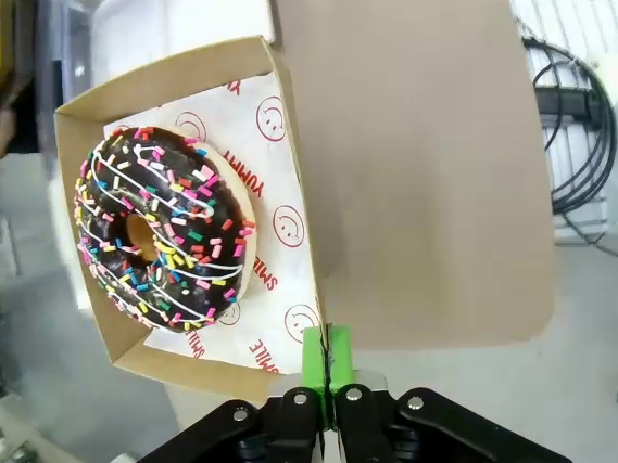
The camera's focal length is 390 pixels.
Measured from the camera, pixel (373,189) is 397 millimeters away.
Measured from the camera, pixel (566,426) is 1012 millimeters away.
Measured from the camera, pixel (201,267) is 137 millimeters away.
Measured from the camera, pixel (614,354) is 920 millimeters away.
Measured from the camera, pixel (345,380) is 112 millimeters away.
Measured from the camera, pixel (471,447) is 79 millimeters away.
